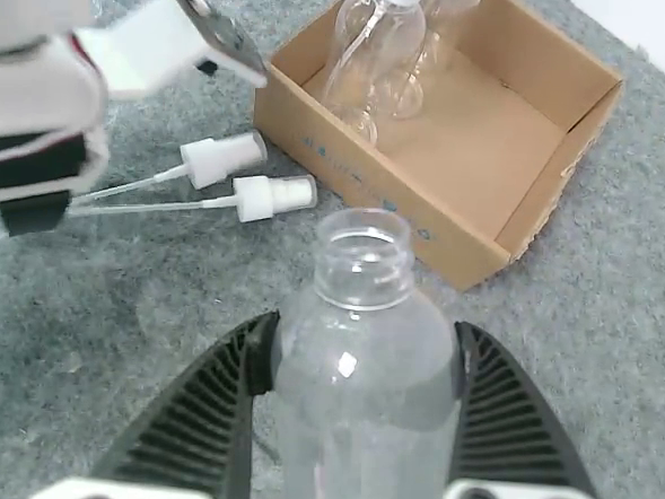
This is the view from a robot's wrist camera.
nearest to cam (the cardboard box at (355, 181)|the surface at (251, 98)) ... the cardboard box at (355, 181)
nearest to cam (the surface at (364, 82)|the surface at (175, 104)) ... the surface at (364, 82)
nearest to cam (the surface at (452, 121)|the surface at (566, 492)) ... the surface at (566, 492)
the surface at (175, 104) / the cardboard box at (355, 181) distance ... 0.120m
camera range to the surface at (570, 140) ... 0.322m
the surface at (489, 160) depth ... 0.329m
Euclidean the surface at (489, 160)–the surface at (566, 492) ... 0.278m
